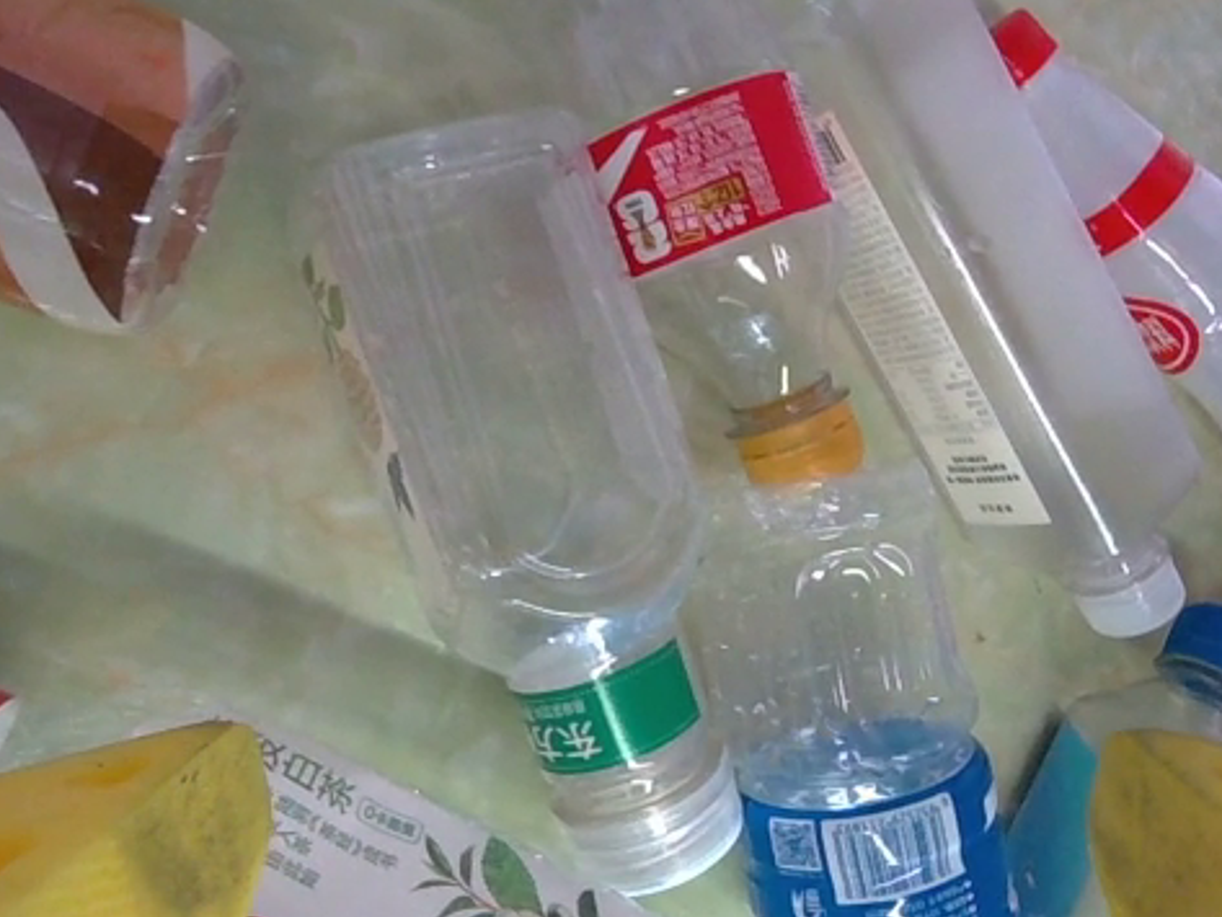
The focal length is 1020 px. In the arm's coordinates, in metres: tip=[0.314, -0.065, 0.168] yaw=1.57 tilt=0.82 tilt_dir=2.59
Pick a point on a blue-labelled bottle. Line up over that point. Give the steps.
Blue-labelled bottle: at (864, 791)
Where the gripper would land: (348, 622)
Offset right in the image ≈ 0.102 m
Offset up in the image ≈ -0.035 m
Image right, in the arm's axes = (cos(yaw), sin(yaw)) = (cos(1.57), sin(1.57)) = (0.001, 1.000)
Image up, in the arm's axes = (-sin(yaw), cos(yaw)) = (-1.000, 0.001)
Move = offset right * image right + offset up * image up = 0.102 * (0.001, 1.000) + (-0.035) * (-1.000, 0.001) = (0.035, 0.102) m
Target = tip + move = (0.314, -0.065) + (0.035, 0.102) = (0.349, 0.037) m
Distance to move = sqrt(0.035^2 + 0.102^2) = 0.108 m
Lined up to begin with (within 0.02 m)? 0.108 >= 0.02, so no
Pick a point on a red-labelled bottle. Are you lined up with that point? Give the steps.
Red-labelled bottle: at (714, 207)
Where the gripper would land: (348, 622)
Offset right in the image ≈ 0.059 m
Offset up in the image ≈ 0.090 m
Image right, in the arm's axes = (cos(yaw), sin(yaw)) = (cos(1.57), sin(1.57)) = (0.001, 1.000)
Image up, in the arm's axes = (-sin(yaw), cos(yaw)) = (-1.000, 0.001)
Move = offset right * image right + offset up * image up = 0.059 * (0.001, 1.000) + 0.090 * (-1.000, 0.001) = (-0.090, 0.059) m
Target = tip + move = (0.314, -0.065) + (-0.090, 0.059) = (0.224, -0.006) m
Distance to move = sqrt((-0.090)^2 + 0.059^2) = 0.108 m
Lined up (within 0.02 m)? 0.108 >= 0.02, so no
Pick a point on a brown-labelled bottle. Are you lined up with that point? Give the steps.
Brown-labelled bottle: at (21, 104)
Where the gripper would land: (348, 622)
Offset right in the image ≈ -0.067 m
Offset up in the image ≈ 0.082 m
Image right, in the arm's axes = (cos(yaw), sin(yaw)) = (cos(1.57), sin(1.57)) = (0.001, 1.000)
Image up, in the arm's axes = (-sin(yaw), cos(yaw)) = (-1.000, 0.001)
Move = offset right * image right + offset up * image up = -0.067 * (0.001, 1.000) + 0.082 * (-1.000, 0.001) = (-0.082, -0.067) m
Target = tip + move = (0.314, -0.065) + (-0.082, -0.067) = (0.232, -0.132) m
Distance to move = sqrt((-0.082)^2 + (-0.067)^2) = 0.106 m
Lined up (within 0.02 m)? 0.106 >= 0.02, so no
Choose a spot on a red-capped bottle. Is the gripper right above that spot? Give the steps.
Red-capped bottle: at (1212, 324)
Where the gripper would land: (348, 622)
Offset right in the image ≈ 0.253 m
Offset up in the image ≈ 0.092 m
Image right, in the arm's axes = (cos(yaw), sin(yaw)) = (cos(1.57), sin(1.57)) = (0.001, 1.000)
Image up, in the arm's axes = (-sin(yaw), cos(yaw)) = (-1.000, 0.001)
Move = offset right * image right + offset up * image up = 0.253 * (0.001, 1.000) + 0.092 * (-1.000, 0.001) = (-0.092, 0.253) m
Target = tip + move = (0.314, -0.065) + (-0.092, 0.253) = (0.222, 0.188) m
Distance to move = sqrt((-0.092)^2 + 0.253^2) = 0.269 m
Lined up (within 0.02 m)? 0.269 >= 0.02, so no
